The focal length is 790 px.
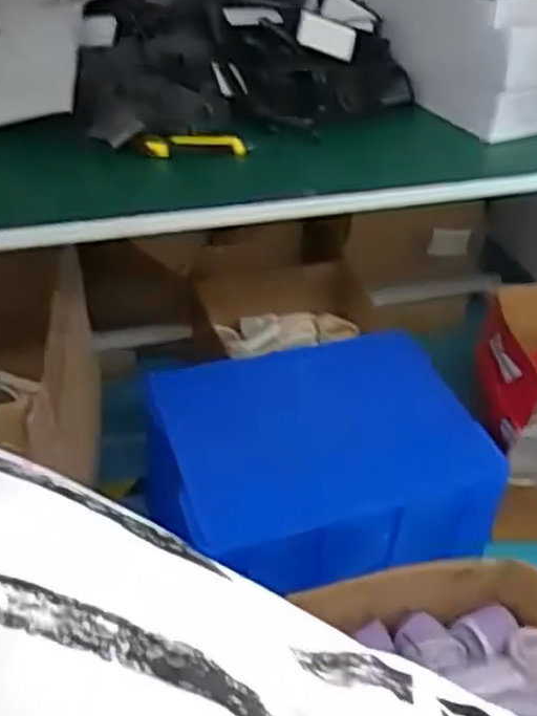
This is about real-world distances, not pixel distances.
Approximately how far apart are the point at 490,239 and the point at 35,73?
103.8 cm

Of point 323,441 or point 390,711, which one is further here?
point 323,441

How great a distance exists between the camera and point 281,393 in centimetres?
132.6

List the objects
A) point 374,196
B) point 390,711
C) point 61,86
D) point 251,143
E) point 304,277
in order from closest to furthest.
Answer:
point 390,711 → point 374,196 → point 251,143 → point 61,86 → point 304,277

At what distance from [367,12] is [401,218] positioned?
2.059 ft

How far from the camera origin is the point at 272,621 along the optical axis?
24.1 centimetres

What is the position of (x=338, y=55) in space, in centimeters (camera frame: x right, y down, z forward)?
(10.4, -45.1, 115.5)

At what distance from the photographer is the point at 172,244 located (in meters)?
1.595

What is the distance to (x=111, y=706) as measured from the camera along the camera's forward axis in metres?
0.185

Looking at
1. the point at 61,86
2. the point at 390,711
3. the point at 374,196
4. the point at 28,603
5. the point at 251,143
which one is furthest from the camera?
the point at 61,86

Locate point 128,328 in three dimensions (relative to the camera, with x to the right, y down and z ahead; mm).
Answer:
(-300, -64, 1709)

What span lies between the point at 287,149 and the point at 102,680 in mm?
959

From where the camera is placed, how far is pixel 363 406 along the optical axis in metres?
1.296

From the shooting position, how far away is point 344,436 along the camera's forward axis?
4.186 ft

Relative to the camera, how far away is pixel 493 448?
1.216 meters

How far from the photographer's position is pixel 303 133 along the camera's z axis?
1.093 m

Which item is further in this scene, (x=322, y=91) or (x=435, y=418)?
(x=435, y=418)

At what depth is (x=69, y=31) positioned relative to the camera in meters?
1.235

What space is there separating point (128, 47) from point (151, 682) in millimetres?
1161

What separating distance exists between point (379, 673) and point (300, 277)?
4.832 ft

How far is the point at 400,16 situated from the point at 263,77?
279 mm

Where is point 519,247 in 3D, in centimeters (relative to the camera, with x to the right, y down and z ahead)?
(57.3, -25.1, 175.5)

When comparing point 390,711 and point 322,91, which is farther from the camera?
point 322,91
